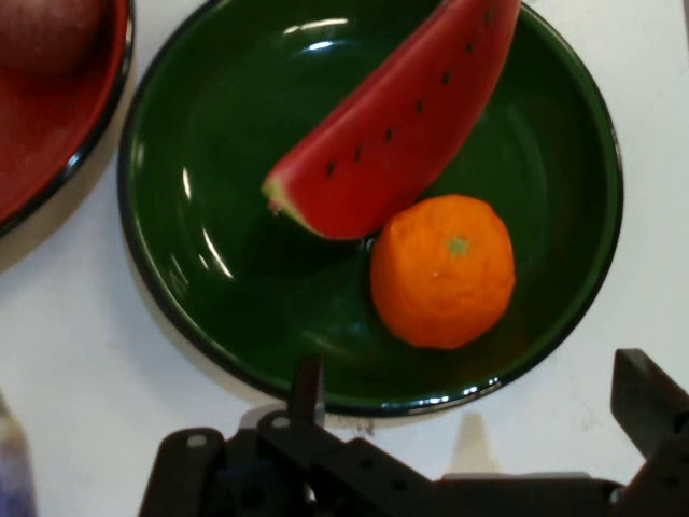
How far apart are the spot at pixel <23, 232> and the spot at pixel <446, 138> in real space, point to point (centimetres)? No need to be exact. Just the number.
20
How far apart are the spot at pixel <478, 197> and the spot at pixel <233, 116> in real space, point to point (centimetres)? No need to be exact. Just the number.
13
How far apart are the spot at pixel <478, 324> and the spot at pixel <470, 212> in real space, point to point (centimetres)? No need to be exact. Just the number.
5
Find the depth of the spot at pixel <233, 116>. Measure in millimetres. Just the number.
325
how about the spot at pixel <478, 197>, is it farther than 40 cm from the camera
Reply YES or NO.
NO.
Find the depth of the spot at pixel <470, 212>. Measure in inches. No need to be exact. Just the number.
11
